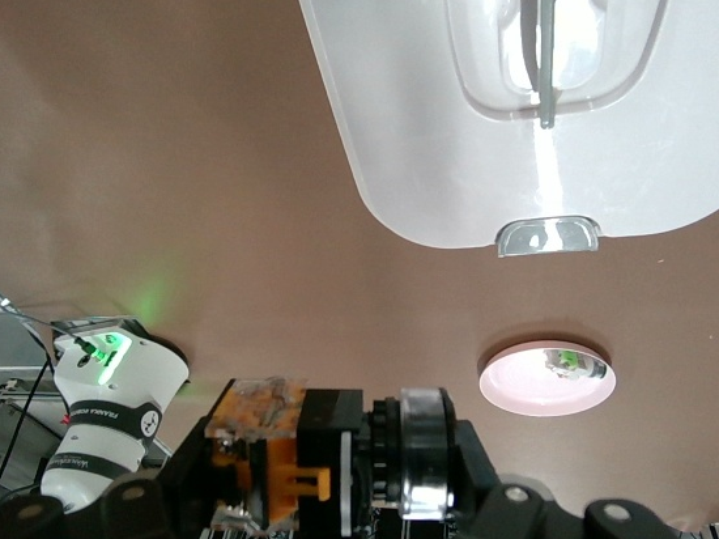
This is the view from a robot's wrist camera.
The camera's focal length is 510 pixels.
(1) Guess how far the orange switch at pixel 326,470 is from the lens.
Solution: 12.6 cm
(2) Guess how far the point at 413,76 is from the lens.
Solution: 26.5 cm
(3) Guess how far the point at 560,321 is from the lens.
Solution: 63.5 cm
